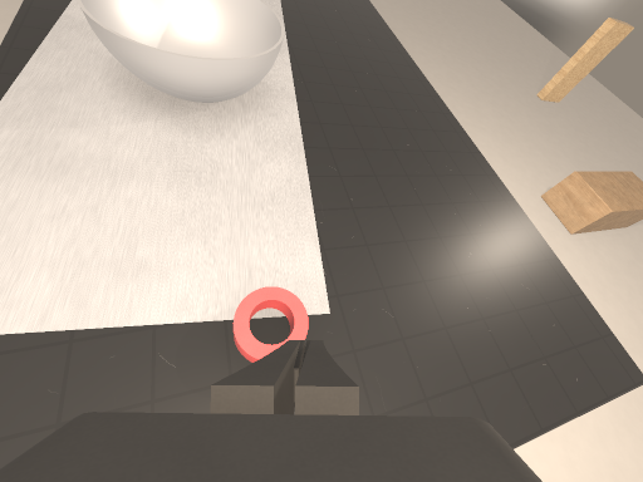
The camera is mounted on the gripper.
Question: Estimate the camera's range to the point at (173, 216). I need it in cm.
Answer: 24 cm

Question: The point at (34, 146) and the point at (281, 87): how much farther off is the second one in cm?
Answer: 14 cm

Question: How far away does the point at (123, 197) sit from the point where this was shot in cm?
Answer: 24 cm

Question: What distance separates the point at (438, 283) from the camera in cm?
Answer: 28 cm

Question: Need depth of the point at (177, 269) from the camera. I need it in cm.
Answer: 22 cm

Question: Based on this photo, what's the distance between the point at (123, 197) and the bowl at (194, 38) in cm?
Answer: 26 cm

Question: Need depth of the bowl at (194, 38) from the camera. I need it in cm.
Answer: 37 cm

